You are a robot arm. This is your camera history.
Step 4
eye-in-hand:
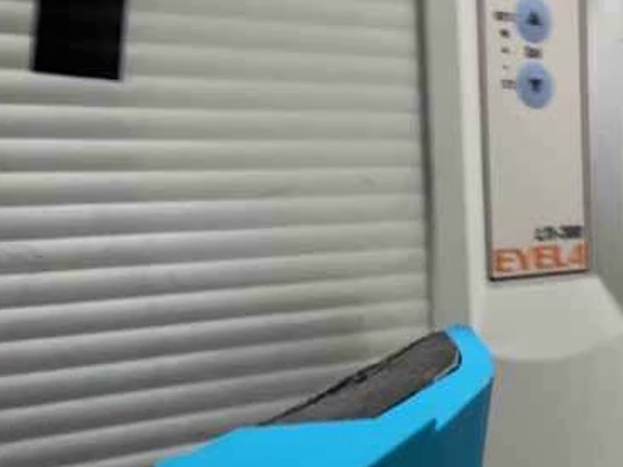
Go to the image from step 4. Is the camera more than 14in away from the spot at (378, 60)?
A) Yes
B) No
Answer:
B
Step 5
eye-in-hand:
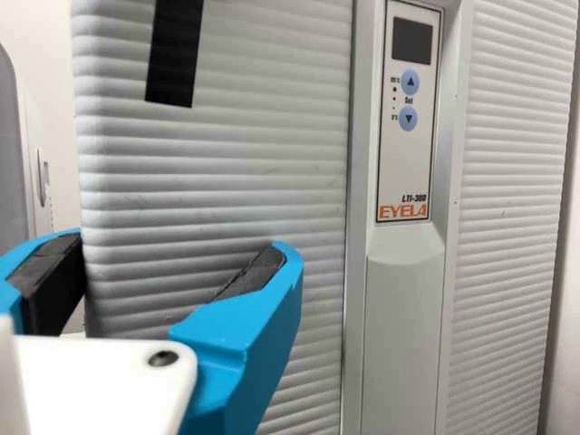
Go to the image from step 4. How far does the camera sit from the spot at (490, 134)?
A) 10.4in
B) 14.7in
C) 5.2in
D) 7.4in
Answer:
D
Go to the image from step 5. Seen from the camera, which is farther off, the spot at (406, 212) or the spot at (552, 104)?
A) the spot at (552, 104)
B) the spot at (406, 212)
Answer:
A
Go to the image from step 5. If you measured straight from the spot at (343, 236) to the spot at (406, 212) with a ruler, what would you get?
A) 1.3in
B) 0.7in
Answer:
A
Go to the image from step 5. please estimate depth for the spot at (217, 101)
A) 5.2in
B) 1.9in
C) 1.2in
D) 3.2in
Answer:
A
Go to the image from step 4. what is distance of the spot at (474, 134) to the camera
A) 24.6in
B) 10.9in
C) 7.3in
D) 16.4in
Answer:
C
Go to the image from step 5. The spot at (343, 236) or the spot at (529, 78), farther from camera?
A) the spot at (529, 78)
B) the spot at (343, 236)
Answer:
A
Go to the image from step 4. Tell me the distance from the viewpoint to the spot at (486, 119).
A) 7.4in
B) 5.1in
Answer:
A
